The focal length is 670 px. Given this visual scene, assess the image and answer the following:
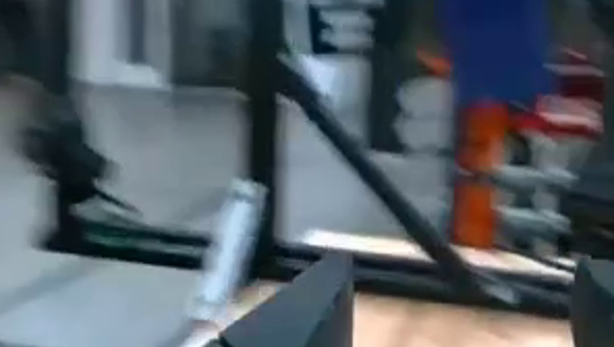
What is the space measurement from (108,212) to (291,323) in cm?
78.0

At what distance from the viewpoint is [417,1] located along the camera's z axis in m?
0.287

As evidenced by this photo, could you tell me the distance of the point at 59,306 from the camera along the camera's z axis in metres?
2.655

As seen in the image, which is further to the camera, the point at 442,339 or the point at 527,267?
the point at 527,267

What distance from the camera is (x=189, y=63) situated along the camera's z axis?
512.8 cm

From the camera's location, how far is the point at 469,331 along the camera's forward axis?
611mm

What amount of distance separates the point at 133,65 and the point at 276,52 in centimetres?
475.1

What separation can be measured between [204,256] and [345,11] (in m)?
0.498

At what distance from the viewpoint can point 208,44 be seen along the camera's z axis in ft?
16.623

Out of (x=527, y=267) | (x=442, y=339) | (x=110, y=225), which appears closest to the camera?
(x=442, y=339)

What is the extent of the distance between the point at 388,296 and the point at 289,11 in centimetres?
30.4

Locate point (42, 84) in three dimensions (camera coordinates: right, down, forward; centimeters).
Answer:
(-27.7, -9.5, 75.2)

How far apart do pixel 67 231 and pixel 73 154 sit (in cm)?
9.3

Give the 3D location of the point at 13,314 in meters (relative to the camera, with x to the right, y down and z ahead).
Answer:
(-1.047, 0.508, 2.577)

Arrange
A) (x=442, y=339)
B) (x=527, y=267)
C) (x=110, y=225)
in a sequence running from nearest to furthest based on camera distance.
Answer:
(x=442, y=339)
(x=527, y=267)
(x=110, y=225)

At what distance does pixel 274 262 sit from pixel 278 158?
0.114 meters

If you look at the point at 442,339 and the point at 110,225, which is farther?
the point at 110,225

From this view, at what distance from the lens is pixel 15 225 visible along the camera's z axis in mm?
3524

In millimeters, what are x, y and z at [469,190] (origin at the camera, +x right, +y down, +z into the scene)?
(623, 62, 2496)

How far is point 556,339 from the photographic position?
0.589 m

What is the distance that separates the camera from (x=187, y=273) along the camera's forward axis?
2.592 ft

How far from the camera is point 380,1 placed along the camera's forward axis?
29.1 centimetres
